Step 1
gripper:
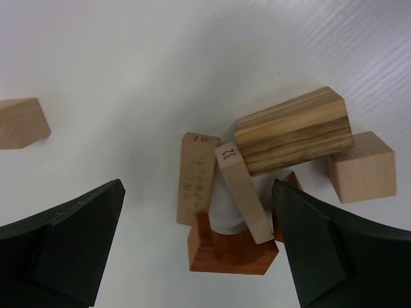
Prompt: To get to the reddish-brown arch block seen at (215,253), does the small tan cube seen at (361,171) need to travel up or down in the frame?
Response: down

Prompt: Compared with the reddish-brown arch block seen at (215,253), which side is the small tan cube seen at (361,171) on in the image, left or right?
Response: right

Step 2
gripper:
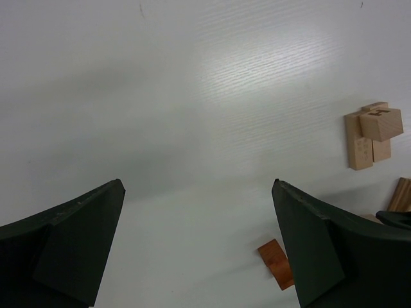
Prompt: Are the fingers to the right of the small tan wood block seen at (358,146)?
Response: no

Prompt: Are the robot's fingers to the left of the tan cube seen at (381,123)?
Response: yes

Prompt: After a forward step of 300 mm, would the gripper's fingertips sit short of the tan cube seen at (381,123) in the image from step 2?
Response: no

